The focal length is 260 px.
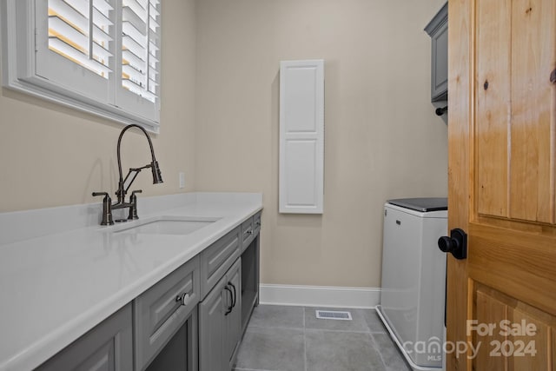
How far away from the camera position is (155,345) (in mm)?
649

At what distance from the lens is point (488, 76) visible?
28.1 inches

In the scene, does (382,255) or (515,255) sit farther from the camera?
(382,255)

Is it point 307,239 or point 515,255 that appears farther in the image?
point 307,239

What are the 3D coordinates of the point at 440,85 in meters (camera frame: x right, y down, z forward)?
(1.21, -0.75, 1.93)

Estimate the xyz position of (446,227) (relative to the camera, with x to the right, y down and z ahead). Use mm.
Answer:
(960, 238, 1476)

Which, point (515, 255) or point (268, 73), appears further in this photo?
point (268, 73)

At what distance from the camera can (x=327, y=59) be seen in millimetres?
2229

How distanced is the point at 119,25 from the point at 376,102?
1869 mm

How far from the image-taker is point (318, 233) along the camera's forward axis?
2.26 metres

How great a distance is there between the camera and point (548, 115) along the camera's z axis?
0.56 metres

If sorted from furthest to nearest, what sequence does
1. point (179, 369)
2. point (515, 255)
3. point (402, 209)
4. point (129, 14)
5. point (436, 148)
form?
point (436, 148)
point (402, 209)
point (129, 14)
point (179, 369)
point (515, 255)

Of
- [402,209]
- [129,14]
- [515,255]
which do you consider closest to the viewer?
[515,255]

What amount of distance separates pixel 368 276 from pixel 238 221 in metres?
1.47

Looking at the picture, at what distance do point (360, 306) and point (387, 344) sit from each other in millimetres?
486

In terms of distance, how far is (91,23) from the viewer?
109 centimetres

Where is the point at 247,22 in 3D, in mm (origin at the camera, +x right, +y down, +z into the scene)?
(-273, -1444, 2285)

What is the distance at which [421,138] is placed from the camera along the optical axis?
7.14 feet

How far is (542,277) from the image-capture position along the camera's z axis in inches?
22.7

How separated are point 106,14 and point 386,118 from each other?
199 centimetres

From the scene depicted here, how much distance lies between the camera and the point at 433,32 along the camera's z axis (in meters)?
1.98

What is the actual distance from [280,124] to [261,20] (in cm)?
95

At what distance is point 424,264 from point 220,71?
2175 millimetres
